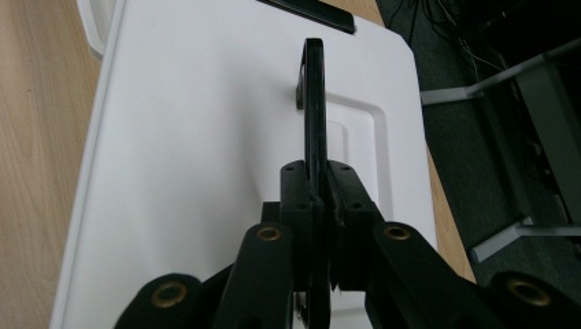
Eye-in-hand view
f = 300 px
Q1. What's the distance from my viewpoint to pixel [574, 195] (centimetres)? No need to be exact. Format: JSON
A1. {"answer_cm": 124}

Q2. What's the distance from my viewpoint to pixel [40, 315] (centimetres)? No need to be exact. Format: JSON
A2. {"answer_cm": 24}

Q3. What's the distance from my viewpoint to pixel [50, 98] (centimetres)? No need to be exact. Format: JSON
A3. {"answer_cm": 27}

